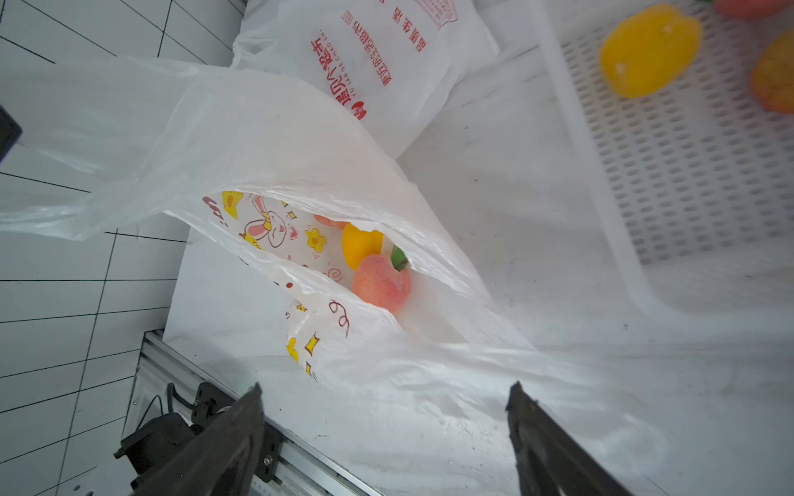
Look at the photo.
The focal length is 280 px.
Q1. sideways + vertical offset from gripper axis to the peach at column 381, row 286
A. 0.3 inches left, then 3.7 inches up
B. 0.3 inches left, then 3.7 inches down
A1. B

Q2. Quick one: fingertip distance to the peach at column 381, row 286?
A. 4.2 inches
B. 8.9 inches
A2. B

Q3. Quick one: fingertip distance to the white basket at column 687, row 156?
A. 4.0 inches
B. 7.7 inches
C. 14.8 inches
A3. C

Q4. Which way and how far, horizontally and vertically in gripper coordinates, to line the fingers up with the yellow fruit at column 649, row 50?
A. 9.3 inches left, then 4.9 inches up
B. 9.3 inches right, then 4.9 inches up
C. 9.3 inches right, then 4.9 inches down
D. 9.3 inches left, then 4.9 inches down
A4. B

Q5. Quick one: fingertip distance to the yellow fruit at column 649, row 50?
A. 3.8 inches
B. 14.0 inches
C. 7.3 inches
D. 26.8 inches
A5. B

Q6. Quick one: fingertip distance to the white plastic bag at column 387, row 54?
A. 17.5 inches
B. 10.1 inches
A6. A

